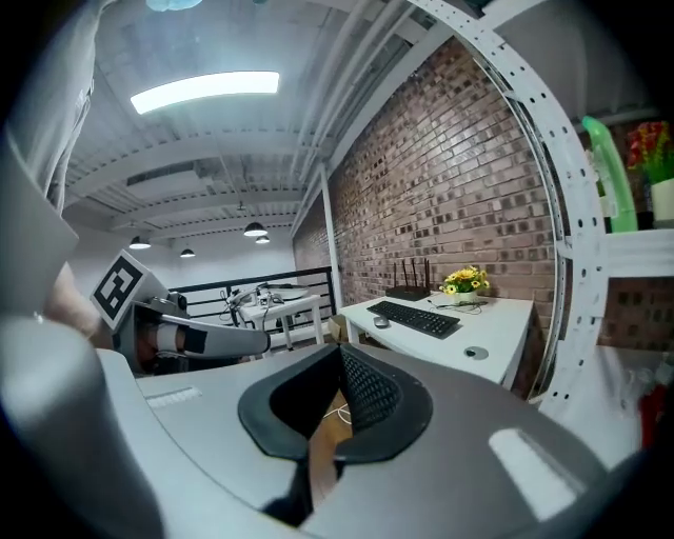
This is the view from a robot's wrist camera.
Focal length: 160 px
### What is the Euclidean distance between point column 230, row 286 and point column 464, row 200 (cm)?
about 243.6 cm

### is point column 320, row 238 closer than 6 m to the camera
yes

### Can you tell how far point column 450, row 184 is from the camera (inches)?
about 29.4 in

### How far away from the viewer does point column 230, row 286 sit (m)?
about 1.793 m

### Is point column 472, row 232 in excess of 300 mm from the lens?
yes

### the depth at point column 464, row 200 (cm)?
about 68.7 cm

